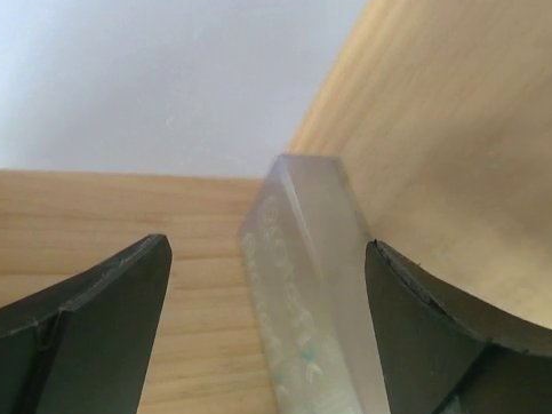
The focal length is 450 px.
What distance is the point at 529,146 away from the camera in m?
0.162

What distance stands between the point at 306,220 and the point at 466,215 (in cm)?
8.8

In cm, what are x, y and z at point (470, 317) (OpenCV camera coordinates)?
(3.6, 2.0, 8.3)

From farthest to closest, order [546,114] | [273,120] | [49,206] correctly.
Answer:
[273,120], [49,206], [546,114]

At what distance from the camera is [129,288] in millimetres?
114

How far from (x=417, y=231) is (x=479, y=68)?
78mm

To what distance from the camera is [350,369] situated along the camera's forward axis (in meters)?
0.205

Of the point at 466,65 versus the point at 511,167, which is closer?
the point at 511,167

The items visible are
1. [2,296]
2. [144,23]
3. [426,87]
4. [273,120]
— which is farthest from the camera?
[273,120]

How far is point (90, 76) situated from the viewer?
15.20 inches

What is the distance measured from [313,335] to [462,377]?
16.4 centimetres

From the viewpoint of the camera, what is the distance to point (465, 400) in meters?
0.070

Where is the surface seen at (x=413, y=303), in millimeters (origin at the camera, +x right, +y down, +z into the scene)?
(30, 21, 97)

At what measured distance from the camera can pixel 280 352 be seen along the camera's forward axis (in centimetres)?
26.3

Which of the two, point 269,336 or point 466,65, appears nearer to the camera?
point 466,65

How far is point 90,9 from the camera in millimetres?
373

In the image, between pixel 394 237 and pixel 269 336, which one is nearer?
pixel 394 237

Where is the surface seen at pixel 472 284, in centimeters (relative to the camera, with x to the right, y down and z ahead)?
(8.1, 3.2, 18.5)

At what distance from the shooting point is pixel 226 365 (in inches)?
10.63

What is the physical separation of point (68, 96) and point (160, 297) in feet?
1.001

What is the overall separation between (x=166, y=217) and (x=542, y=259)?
230mm

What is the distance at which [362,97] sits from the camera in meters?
0.257

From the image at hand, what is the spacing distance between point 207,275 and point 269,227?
5.6 cm
